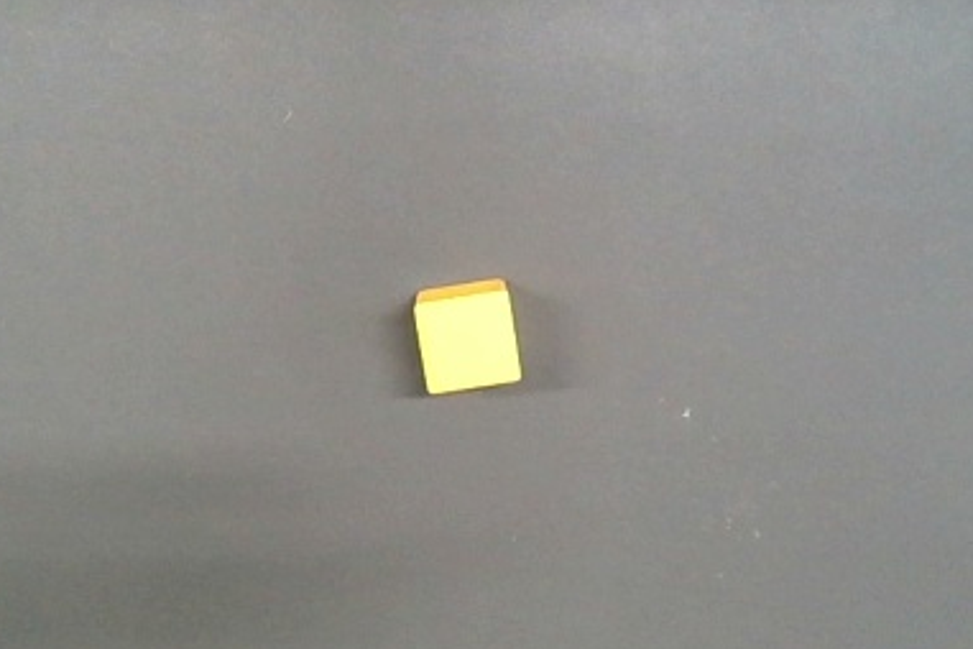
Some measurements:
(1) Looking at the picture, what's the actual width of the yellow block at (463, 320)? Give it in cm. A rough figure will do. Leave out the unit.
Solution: 5
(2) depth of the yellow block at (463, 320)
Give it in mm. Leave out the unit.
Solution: 517
